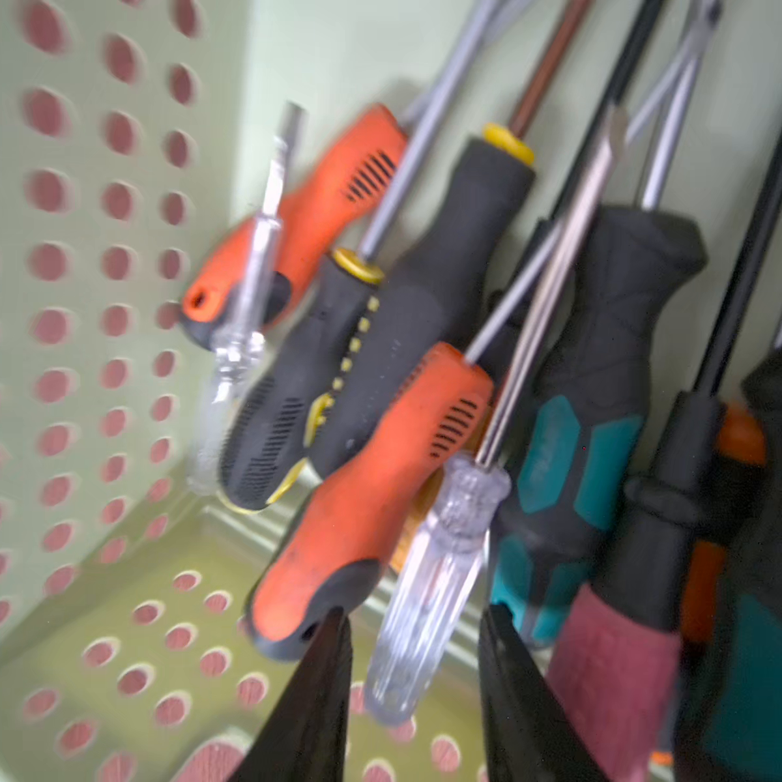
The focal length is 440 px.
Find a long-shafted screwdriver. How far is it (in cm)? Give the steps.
Location: (272, 433)
Edges: (222, 461), (517, 160)
Size in pixels = sqrt((517 - 222)^2 + (461 - 160)^2) = 421 px
Real size: about 11.1 cm
Distance from the camera = focal length * real size / size in pixels = 440 * 11.1 / 421 = 11.6 cm
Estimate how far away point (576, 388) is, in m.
0.094
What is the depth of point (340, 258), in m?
0.116
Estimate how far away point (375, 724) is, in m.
0.131
